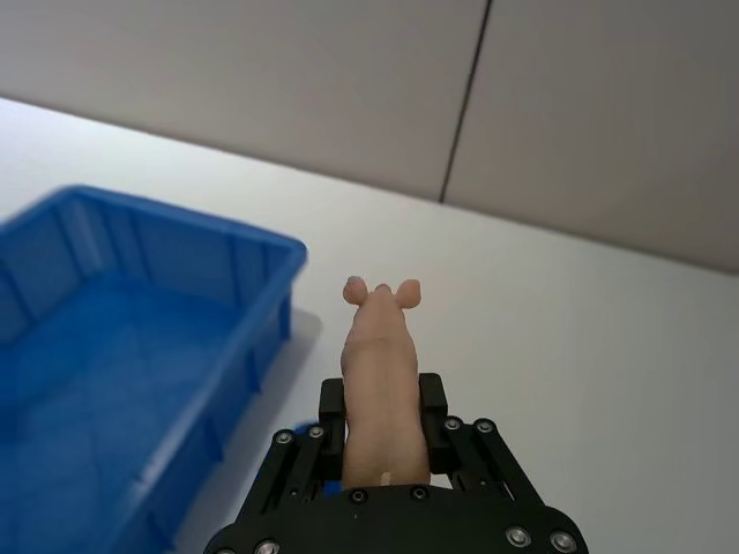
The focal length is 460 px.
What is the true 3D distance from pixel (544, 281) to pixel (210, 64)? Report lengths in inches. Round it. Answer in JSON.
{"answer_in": 16}
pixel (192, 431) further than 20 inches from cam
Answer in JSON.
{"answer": false}
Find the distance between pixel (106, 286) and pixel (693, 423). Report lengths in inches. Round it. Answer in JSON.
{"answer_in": 17}
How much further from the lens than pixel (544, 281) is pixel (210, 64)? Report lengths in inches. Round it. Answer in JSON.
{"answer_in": 3}
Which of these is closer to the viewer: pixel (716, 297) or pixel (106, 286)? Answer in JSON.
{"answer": "pixel (106, 286)"}
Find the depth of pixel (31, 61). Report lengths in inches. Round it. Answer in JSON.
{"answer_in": 21}
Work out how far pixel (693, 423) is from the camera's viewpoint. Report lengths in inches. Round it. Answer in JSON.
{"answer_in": 12}
